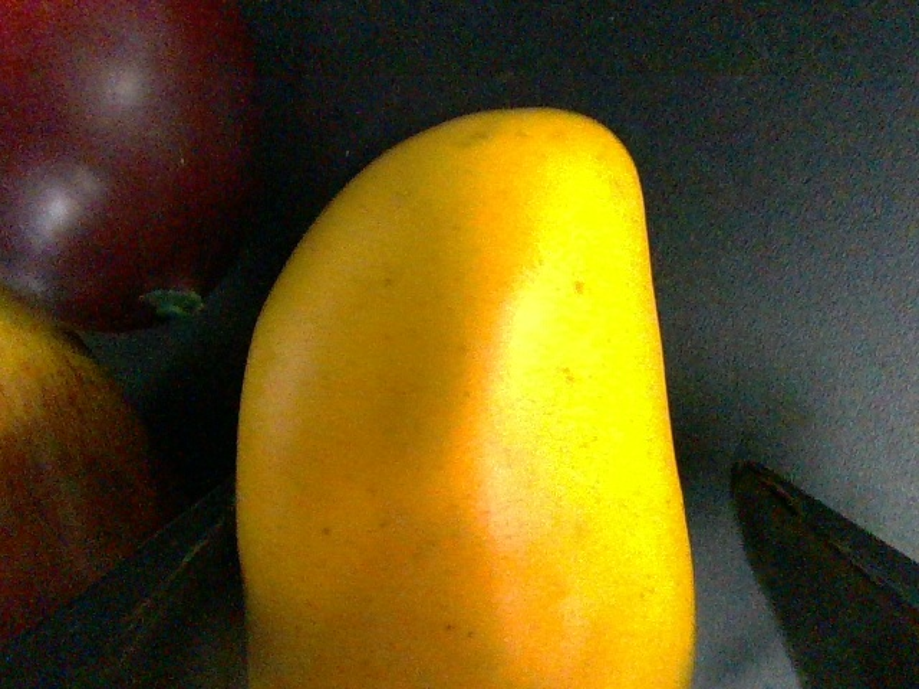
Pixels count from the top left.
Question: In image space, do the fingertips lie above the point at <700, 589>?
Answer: yes

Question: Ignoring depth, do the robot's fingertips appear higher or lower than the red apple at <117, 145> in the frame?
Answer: lower

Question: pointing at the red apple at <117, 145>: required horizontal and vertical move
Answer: left 50 mm, up 57 mm

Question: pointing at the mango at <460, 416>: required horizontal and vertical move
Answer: left 8 mm, up 33 mm

